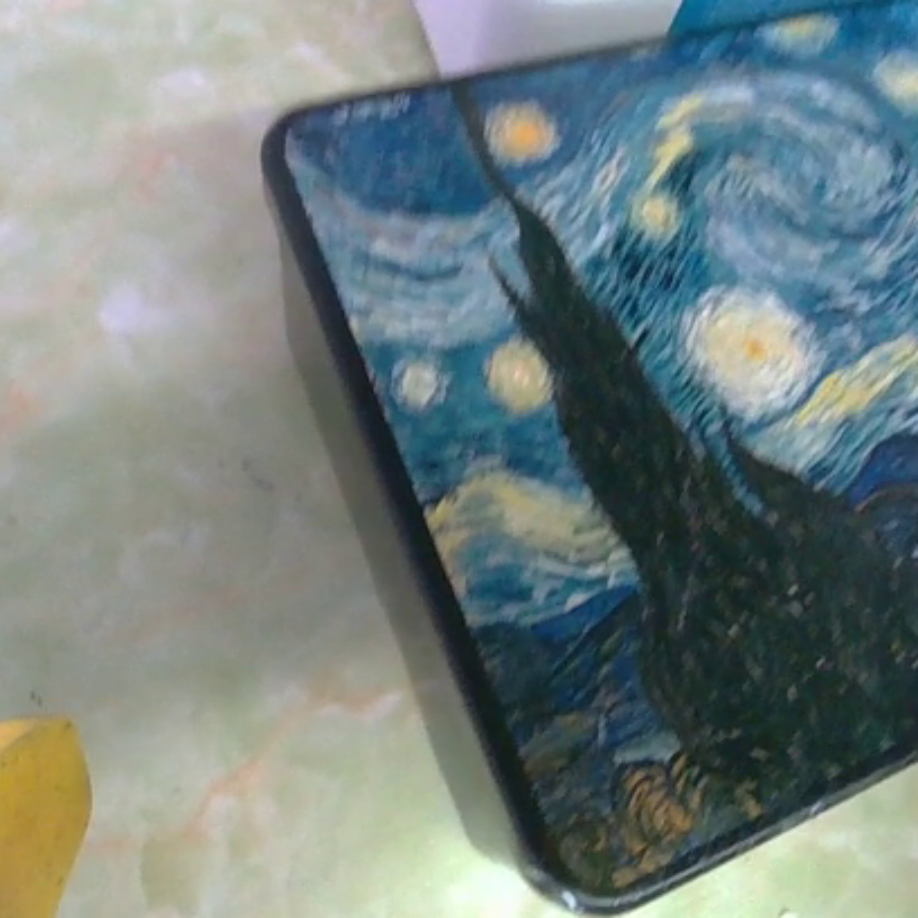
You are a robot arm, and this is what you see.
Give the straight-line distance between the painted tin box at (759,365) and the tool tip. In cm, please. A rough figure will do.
13 cm
